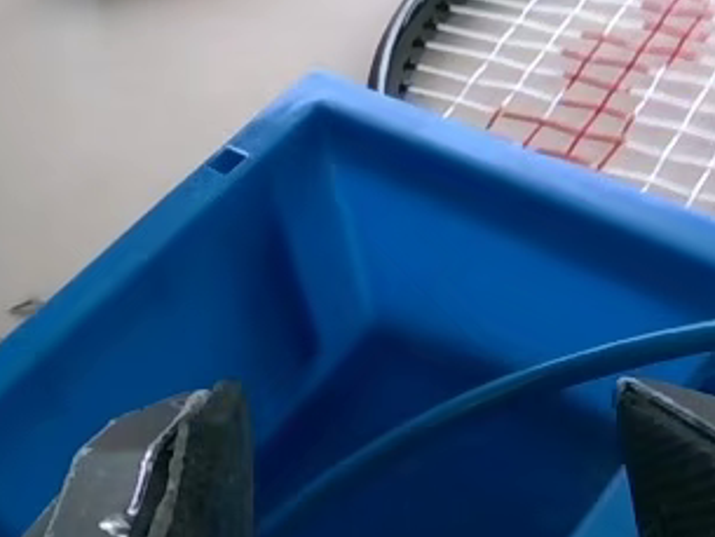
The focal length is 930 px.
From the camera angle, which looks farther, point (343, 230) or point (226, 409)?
point (343, 230)

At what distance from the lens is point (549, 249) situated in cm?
19.3

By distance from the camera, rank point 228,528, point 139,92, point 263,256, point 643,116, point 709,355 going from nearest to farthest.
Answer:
point 228,528 → point 709,355 → point 263,256 → point 643,116 → point 139,92

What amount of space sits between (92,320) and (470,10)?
0.218 m

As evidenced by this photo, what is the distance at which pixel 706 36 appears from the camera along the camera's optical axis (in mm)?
324

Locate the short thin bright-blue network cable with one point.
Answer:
(570, 374)

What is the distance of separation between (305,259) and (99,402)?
0.061m

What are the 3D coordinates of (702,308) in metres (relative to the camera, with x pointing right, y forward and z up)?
(0.064, 0.174, -0.008)

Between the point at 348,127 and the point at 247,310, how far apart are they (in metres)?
0.047

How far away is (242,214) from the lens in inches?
7.90

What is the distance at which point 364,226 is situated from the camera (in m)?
0.225

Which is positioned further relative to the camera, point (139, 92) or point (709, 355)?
point (139, 92)

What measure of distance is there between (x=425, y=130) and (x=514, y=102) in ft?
0.395

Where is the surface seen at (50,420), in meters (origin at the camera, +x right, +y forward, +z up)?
(-0.061, 0.179, -0.030)

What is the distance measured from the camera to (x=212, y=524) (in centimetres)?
7.5

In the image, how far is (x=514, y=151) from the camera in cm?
19.3

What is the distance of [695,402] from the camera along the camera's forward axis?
88 mm

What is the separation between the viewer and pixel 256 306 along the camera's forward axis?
8.41 inches
